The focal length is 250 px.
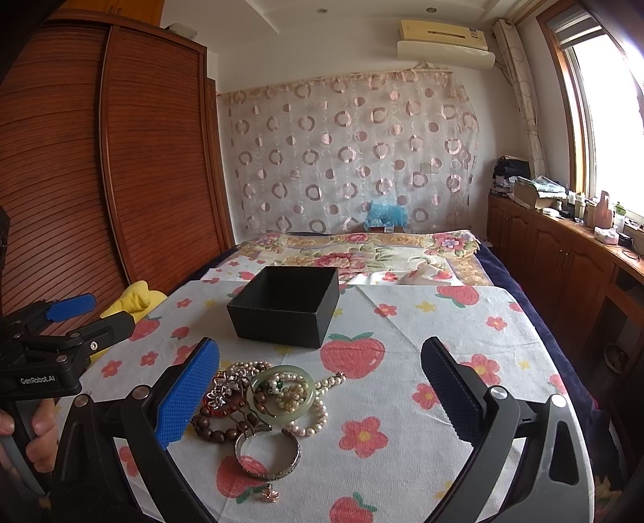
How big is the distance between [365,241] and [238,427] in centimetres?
132.3

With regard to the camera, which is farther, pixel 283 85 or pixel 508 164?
pixel 283 85

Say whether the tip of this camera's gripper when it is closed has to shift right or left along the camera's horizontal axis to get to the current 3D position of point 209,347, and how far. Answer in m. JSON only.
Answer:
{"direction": "left", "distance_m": 0.051}

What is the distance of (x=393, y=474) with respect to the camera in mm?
147

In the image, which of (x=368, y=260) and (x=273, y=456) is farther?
(x=368, y=260)

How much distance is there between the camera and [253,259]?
1281 millimetres

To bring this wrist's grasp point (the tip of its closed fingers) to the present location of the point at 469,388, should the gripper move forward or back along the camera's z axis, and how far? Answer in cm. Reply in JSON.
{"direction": "back", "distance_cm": 6.5}

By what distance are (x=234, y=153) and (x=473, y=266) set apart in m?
2.212

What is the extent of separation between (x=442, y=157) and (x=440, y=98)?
542 millimetres

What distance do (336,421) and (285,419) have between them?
0.050 meters

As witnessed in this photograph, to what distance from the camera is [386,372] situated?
258 millimetres

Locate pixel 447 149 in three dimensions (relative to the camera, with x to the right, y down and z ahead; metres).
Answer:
(1.068, -1.024, 1.717)

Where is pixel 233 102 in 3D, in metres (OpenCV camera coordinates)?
(-0.847, -1.641, 1.895)

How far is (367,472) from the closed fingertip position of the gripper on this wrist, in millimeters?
139

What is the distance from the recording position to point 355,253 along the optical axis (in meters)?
1.334

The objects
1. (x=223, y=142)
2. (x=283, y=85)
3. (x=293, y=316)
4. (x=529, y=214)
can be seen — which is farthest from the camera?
(x=223, y=142)

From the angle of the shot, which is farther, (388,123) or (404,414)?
(388,123)

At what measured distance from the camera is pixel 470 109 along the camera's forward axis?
1511 millimetres

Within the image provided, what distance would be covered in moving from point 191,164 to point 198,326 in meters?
1.109

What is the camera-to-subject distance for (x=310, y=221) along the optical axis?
7.475 ft

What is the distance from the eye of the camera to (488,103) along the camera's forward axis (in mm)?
1434

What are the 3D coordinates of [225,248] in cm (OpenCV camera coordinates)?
(-60.3, -14.6, 148.9)

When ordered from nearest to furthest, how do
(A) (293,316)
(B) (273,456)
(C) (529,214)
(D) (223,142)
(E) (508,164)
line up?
1. (B) (273,456)
2. (A) (293,316)
3. (C) (529,214)
4. (E) (508,164)
5. (D) (223,142)

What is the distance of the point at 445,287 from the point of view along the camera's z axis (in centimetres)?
40.3

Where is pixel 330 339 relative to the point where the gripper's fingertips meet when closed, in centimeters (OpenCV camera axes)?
(1.2, 5.4, 19.3)

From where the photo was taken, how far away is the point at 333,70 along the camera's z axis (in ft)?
5.451

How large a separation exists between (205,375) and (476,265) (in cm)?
124.8
